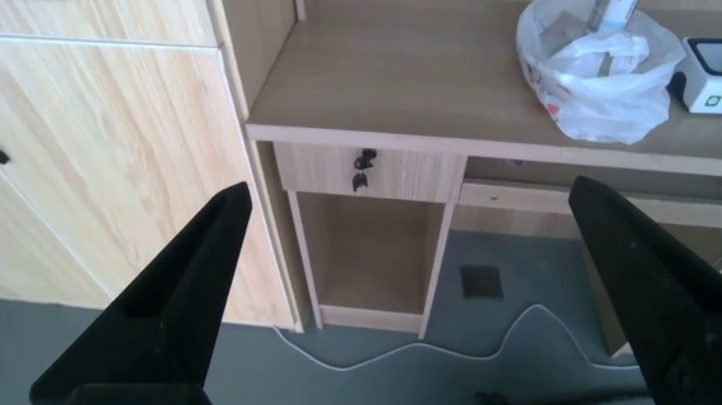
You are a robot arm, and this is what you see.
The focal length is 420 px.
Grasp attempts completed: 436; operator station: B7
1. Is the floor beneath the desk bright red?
No, the floor is a dark grey colour.
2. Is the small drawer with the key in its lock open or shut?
It is shut.
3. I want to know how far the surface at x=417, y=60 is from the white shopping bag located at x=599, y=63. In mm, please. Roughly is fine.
274
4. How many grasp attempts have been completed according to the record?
436 grasp attempts
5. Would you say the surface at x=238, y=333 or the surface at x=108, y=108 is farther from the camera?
surface at x=238, y=333
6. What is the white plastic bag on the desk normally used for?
It is normally used for carrying or holding items such as shopping.
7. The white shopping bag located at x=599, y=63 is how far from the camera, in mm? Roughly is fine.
504
